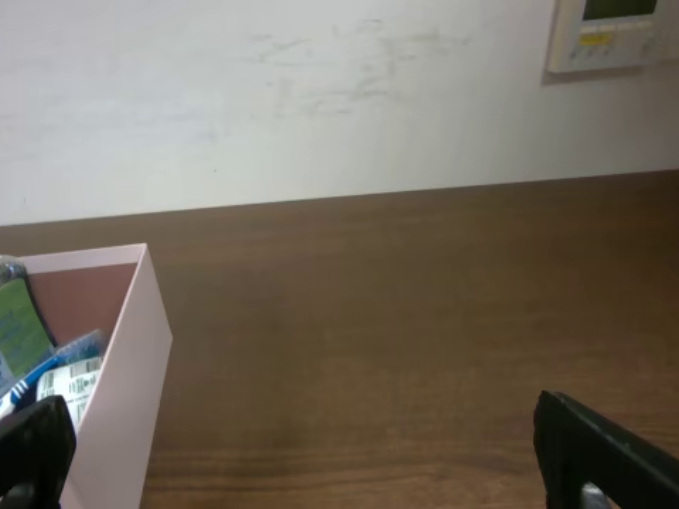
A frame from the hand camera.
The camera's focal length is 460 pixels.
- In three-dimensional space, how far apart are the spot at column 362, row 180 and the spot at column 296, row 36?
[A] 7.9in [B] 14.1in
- [A] 7.9in
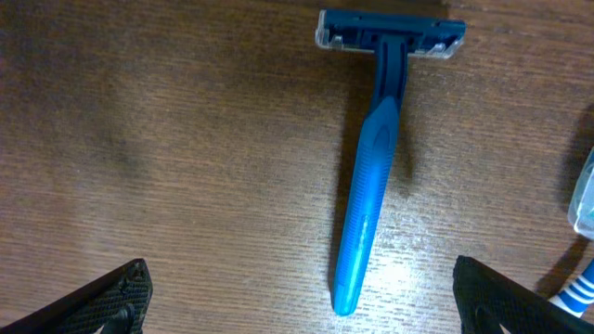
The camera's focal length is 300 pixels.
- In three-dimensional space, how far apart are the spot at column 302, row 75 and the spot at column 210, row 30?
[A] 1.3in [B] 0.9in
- [A] 1.3in
